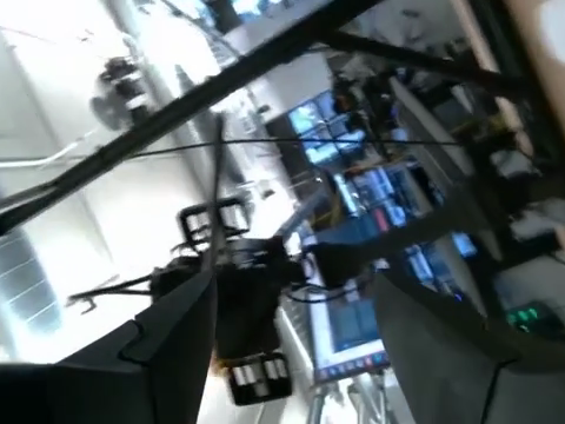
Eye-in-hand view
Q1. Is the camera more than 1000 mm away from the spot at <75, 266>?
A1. yes

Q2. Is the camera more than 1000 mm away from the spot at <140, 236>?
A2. yes

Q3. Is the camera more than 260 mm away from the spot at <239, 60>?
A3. yes

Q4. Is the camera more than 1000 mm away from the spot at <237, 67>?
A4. no

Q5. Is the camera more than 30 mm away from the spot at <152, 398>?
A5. yes

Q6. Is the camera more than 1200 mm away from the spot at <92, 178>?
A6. no

